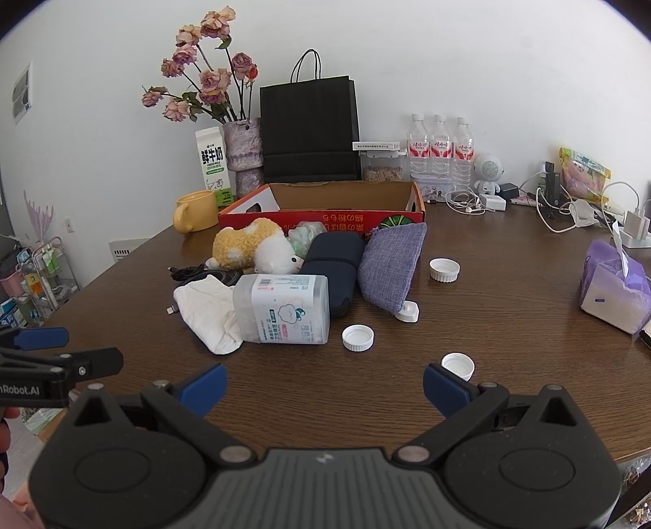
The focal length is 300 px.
Input: I'm wondering whether the white cap at 358,337 is less wide than 0.02 metres. Write 1 for yes and 0 for no.
Output: 0
Input: Which is the far one, the red cardboard box at 353,195 or the white cloth at 204,302?
Output: The red cardboard box
Input: Compute the norm of the vector from the white cloth at 204,302 to the purple fabric pouch at 392,252.
Output: Approx. 0.219 metres
